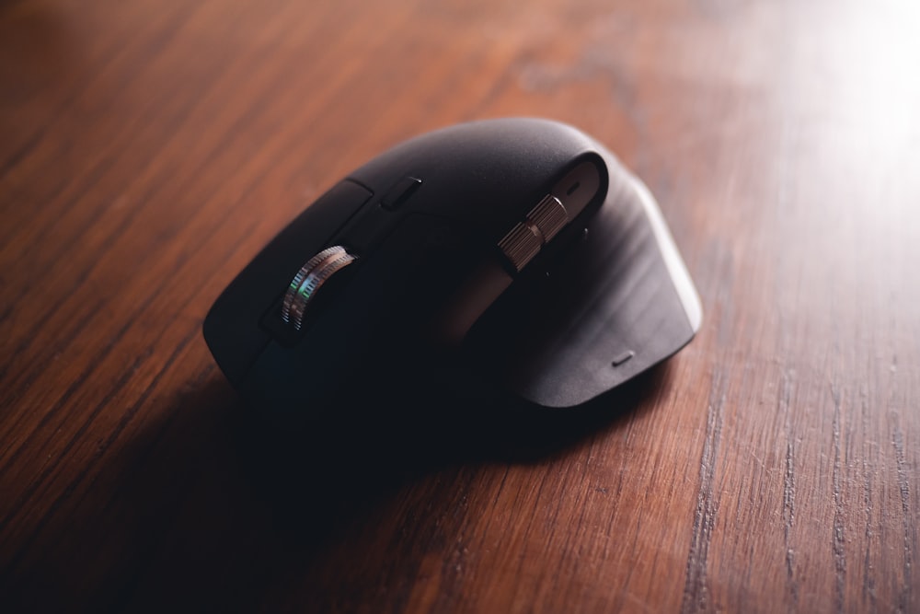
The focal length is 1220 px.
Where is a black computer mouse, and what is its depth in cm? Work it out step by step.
Location: (462, 276)
Endpoints: (208, 313), (672, 243)
Apparent size = √((672 − 208)² + (313 − 243)²) = 469 px
Actual size ≈ 11.0 cm
Depth = focal length × actual size / apparent size = 1220 × 11.0 / 469 = 28.6 cm
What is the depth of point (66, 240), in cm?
34.4
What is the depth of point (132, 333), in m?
0.319
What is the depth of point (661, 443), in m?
0.292
